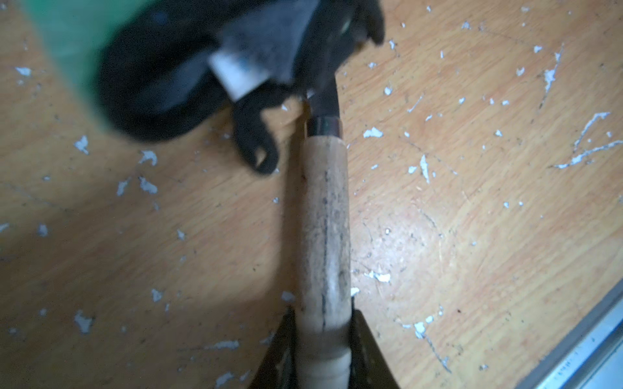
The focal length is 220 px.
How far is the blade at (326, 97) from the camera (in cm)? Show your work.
Real span ~ 1.3 cm
Opposite edges: (308, 99), (337, 96)
Apparent span = sqrt((337 - 308)**2 + (99 - 96)**2) = 29 px
Depth = focal length * real span / apparent span = 220 * 1.3 / 29 = 9.9 cm
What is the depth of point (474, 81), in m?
0.122
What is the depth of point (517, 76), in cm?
12.6
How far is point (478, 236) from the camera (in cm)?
11.9
